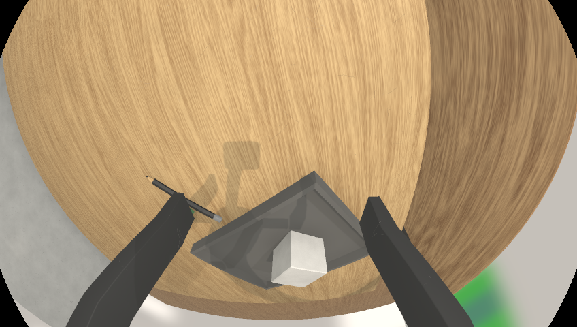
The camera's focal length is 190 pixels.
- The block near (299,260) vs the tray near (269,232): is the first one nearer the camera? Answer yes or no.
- Yes.
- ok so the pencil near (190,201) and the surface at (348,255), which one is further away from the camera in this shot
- The more distant is the surface at (348,255).
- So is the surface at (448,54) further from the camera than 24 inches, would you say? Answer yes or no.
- No.
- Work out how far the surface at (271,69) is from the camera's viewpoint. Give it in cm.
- Somewhere near 15.5 centimeters.
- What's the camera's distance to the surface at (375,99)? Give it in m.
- About 0.167 meters.
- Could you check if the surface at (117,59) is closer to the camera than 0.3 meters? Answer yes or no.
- Yes.
